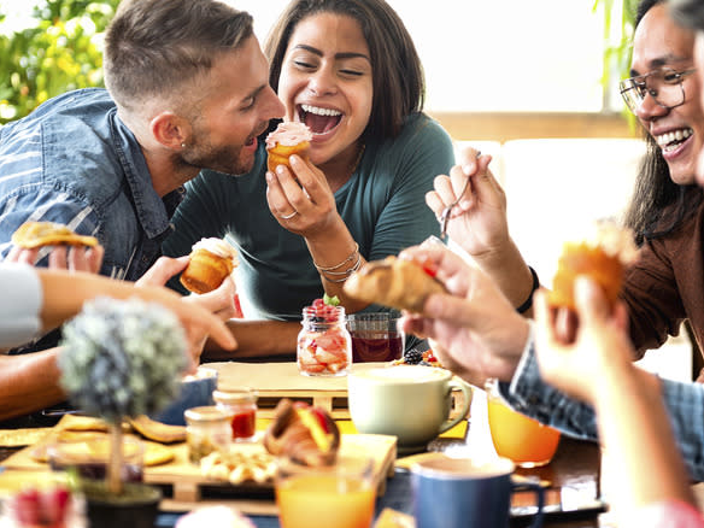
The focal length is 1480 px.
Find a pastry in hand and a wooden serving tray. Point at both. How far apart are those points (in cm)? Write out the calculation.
Pastry in hand: at (393, 283), depth ≈ 157.7 cm
Wooden serving tray: at (251, 492), depth ≈ 152.7 cm
Difference across the image ≈ 26.2 cm
Depth difference = 157.7 - 152.7 = 5.0 cm
Straight-line distance = sqrt(difference across the image^2 + depth difference^2) = sqrt(26.2^2 + 5.0^2) = 26.7 cm
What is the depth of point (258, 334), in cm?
249.1
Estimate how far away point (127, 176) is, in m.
2.439
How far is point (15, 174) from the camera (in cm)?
228.9
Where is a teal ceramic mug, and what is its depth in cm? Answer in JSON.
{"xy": [406, 403], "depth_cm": 173.9}
